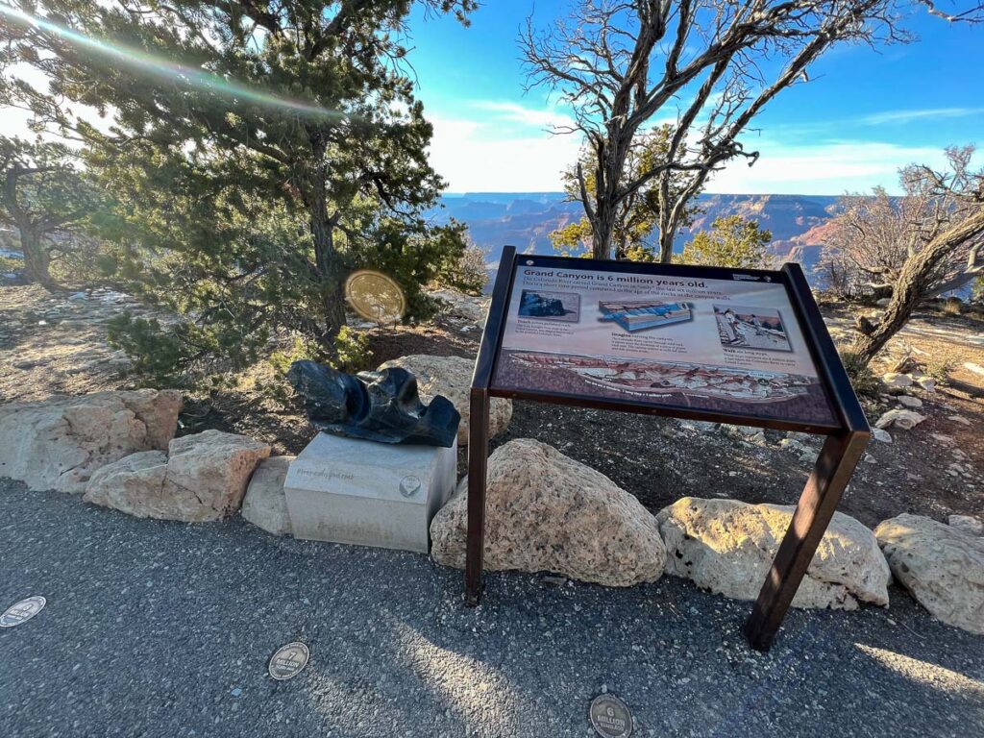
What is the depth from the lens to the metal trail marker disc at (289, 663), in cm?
230.7
